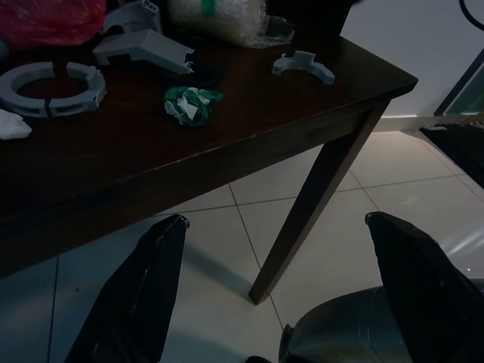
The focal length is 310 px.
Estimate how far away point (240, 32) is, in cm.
35.4
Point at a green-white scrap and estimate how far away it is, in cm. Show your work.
Location: (190, 103)
Endpoints: (163, 101), (211, 110)
Apparent size = √((211 − 163)² + (110 − 101)²) = 49 px
True size ≈ 3.9 cm
Depth = focal length × true size / apparent size = 310 × 3.9 / 49 = 24.7 cm
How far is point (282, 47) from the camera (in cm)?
41.0
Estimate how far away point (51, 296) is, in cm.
82.5
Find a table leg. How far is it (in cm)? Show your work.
Location: (302, 212)
Endpoints: (300, 190), (325, 205)
Apparent size = √((325 − 300)² + (205 − 190)²) = 29 px
True size ≈ 5.4 cm
Depth = focal length × true size / apparent size = 310 × 5.4 / 29 = 57.7 cm
